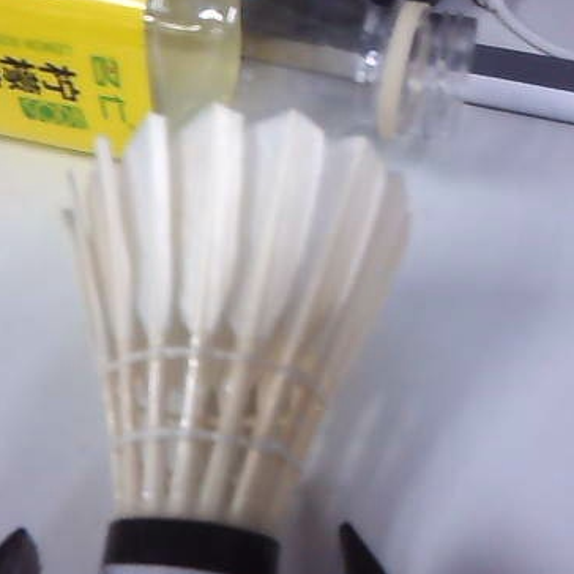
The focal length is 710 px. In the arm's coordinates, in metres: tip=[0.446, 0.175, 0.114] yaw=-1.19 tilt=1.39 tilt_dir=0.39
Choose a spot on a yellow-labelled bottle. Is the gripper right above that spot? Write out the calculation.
Yellow-labelled bottle: pixel (29, 14)
Spot straight below the gripper: (191, 535)
Gap right in the image ≈ -0.045 m
Gap up in the image ≈ 0.112 m
Image right, in the arm's axes = (cos(yaw), sin(yaw)) = (cos(-1.19), sin(-1.19)) = (0.372, -0.928)
Image up, in the arm's axes = (-sin(yaw), cos(yaw)) = (0.928, 0.372)
Move = gap right · image right + gap up · image up = -0.045 · (0.372, -0.928) + 0.112 · (0.928, 0.372) = (0.087, 0.083) m
Target = tip + move = (0.446, 0.175) + (0.087, 0.083) = (0.533, 0.258) m
Distance to move = √(0.087² + 0.083²) = 0.120 m
Lined up (within 0.02 m)? 0.120 ≥ 0.02, so no
